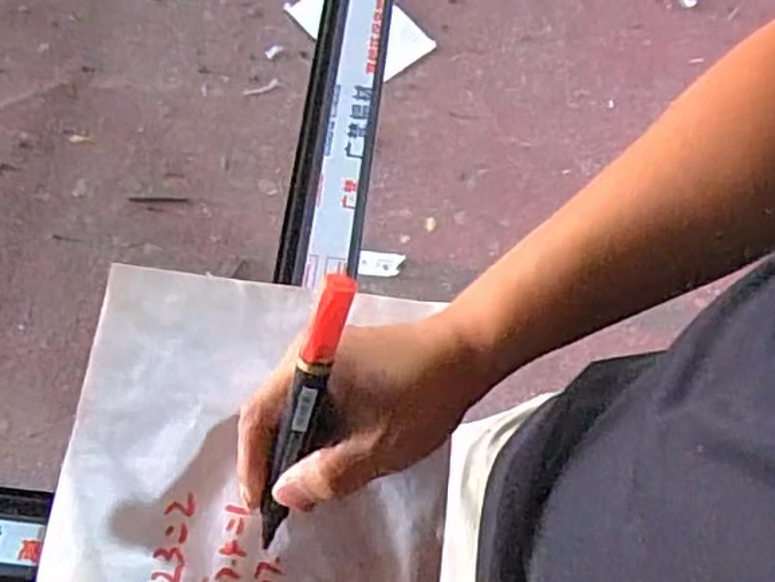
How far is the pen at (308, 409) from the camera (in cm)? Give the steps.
Edge pixels: (345, 273), (263, 544)
Actual size parallel to the image plane ≈ 13.1 cm
Size in pixels = √((345 − 263)² + (544 − 273)²) = 283 px
Focal length ≈ 770 px
Distance from the camera = focal length × actual size / size in pixels = 770 × 13.1 / 283 = 35.6 cm
